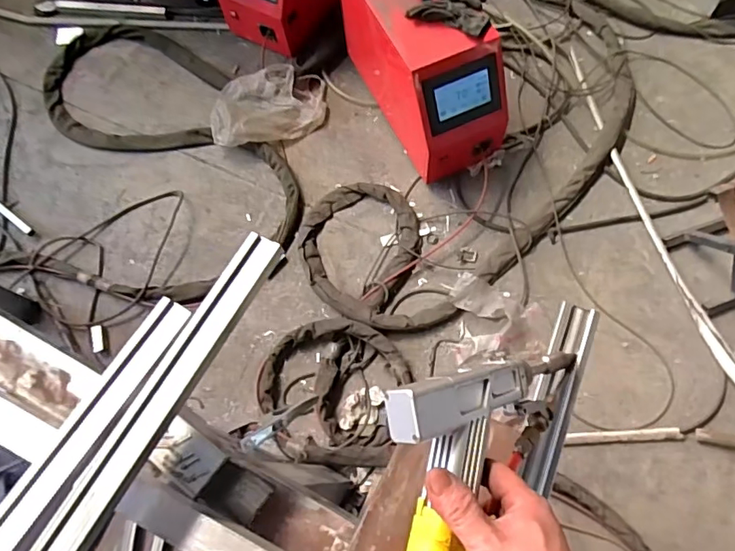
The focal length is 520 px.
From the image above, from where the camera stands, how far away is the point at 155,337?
1.875 ft

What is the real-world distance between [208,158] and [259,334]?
1.897 ft

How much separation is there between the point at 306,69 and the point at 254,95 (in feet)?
0.690

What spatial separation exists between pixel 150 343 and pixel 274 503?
25.5 centimetres

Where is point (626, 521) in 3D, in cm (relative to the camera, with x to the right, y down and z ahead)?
(58.5, 55.5, 112.9)

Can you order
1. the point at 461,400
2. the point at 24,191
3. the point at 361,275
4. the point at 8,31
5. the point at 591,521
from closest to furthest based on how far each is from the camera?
1. the point at 461,400
2. the point at 591,521
3. the point at 361,275
4. the point at 24,191
5. the point at 8,31

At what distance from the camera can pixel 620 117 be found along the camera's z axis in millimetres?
1501

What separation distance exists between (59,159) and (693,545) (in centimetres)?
194.5

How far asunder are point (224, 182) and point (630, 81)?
1.278 meters

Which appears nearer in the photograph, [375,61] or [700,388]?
[700,388]

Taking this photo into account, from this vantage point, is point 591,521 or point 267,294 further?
point 267,294

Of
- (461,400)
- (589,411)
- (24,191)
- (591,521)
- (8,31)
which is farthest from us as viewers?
(8,31)

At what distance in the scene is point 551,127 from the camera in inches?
60.76

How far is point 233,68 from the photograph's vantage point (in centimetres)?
171.1

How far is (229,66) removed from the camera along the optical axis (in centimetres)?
171.7

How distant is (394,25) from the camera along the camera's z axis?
1273 mm

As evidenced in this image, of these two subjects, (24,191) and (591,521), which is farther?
(24,191)

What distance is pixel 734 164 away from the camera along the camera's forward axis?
144.1cm

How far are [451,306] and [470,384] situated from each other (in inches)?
38.32

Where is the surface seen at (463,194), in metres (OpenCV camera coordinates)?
(0.278, -0.232, 1.478)

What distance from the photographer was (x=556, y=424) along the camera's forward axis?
0.503 metres

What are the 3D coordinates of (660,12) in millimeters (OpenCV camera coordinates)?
(999, -896, 1696)

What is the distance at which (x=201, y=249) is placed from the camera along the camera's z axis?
148.5 centimetres
